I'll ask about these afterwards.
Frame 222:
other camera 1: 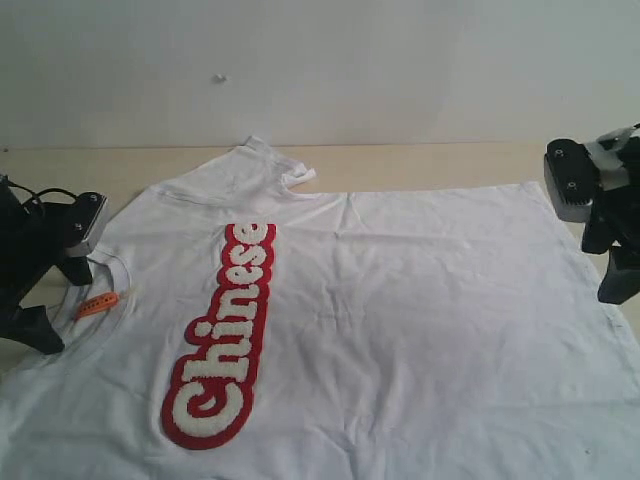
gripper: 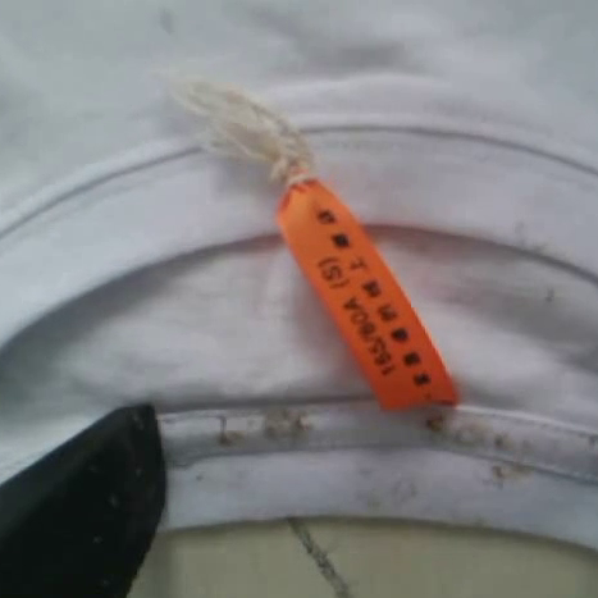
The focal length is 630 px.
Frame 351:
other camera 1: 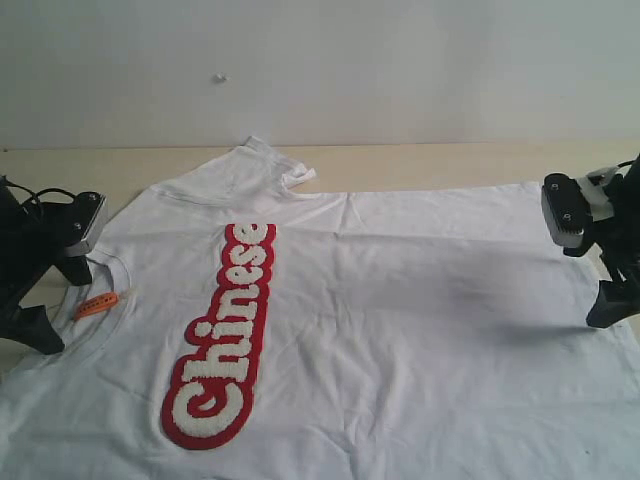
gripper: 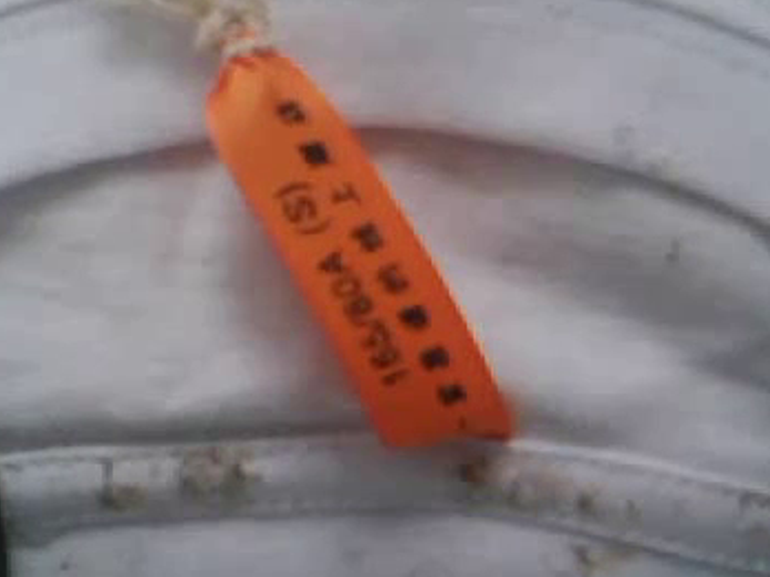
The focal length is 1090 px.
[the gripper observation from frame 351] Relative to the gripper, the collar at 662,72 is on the right.
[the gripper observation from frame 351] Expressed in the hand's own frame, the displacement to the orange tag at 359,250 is 0.2 inches to the left, 1.3 inches up and 0.3 inches back.
